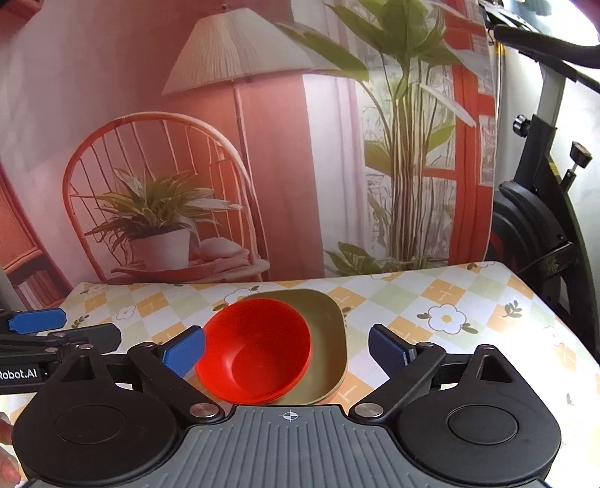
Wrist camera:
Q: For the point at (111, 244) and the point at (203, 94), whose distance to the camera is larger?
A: point at (111, 244)
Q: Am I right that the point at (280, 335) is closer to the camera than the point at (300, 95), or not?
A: Yes
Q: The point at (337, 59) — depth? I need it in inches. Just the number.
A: 14.4
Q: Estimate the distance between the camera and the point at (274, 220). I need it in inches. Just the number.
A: 21.2
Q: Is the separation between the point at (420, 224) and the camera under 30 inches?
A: Yes
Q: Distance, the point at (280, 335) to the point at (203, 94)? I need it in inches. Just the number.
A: 14.9
